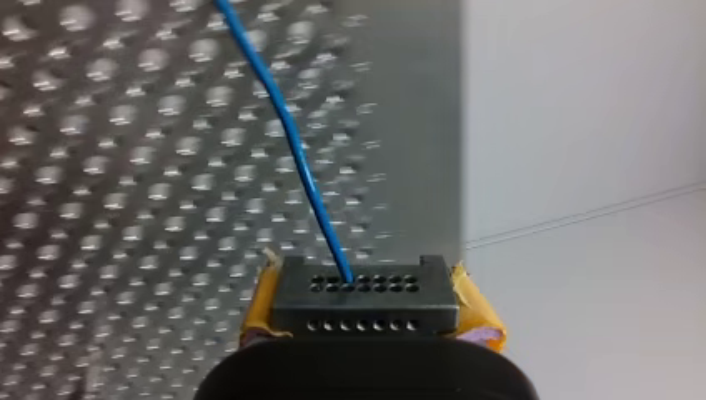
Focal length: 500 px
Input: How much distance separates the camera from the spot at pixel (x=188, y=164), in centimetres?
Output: 23.0 centimetres
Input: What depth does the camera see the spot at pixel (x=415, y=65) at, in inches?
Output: 9.0 inches
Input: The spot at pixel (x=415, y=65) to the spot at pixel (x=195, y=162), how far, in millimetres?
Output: 110 millimetres
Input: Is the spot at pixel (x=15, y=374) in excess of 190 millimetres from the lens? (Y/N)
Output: Y
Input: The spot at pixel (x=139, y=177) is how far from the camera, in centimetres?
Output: 22.9 centimetres
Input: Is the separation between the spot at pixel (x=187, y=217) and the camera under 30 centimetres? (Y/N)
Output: Y
